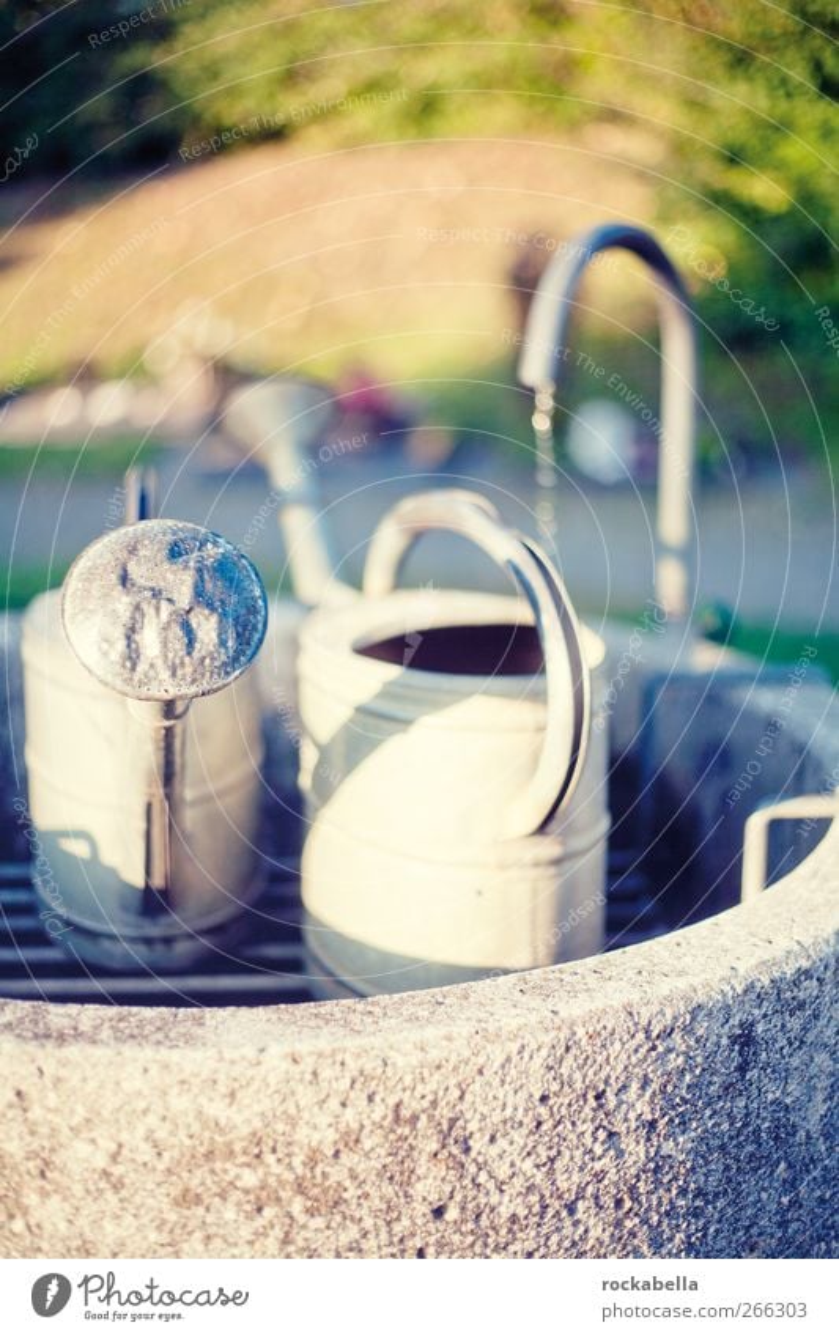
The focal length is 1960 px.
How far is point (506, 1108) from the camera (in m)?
1.18
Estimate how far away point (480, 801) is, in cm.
139.5
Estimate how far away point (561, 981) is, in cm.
122.4
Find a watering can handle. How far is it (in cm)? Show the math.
Pixel: (547, 622)
Edge pixels: (436, 493), (578, 779)
Span in the image = sqrt((578 - 436)^2 + (779 - 493)^2) = 319 px
Physical span ≈ 21.9 cm
Depth = focal length * physical span / span in the image = 1960 * 21.9 / 319 = 134.6 cm
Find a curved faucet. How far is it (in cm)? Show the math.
Pixel: (672, 391)
Edge pixels: (581, 236), (688, 617)
Span in the image = sqrt((688 - 581)^2 + (617 - 236)^2) = 396 px
Physical span ≈ 34.7 cm
Depth = focal length * physical span / span in the image = 1960 * 34.7 / 396 = 171.7 cm
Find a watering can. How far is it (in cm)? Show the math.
Pixel: (449, 770)
Edge pixels: (444, 982), (458, 491)
Span in the image = sqrt((458 - 444)^2 + (982 - 491)^2) = 491 px
Physical span ≈ 35.6 cm
Depth = focal length * physical span / span in the image = 1960 * 35.6 / 491 = 142.1 cm
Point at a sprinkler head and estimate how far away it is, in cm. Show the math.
Pixel: (164, 611)
Edge pixels: (63, 598), (265, 622)
Span in the image = sqrt((265 - 63)^2 + (622 - 598)^2) = 203 px
Physical span ≈ 13.4 cm
Depth = focal length * physical span / span in the image = 1960 * 13.4 / 203 = 129.4 cm
